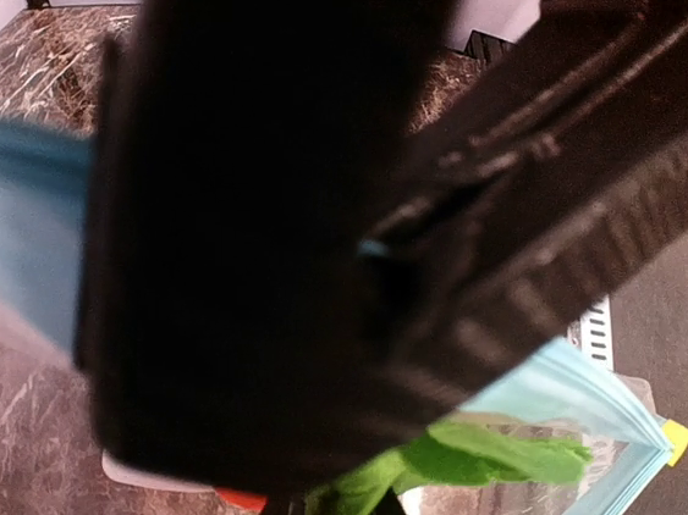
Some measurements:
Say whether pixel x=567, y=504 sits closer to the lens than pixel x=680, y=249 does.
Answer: yes
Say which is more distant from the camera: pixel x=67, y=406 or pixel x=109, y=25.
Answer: Pixel x=109, y=25 is more distant.
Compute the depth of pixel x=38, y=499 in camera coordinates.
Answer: About 8.0 in from the camera.
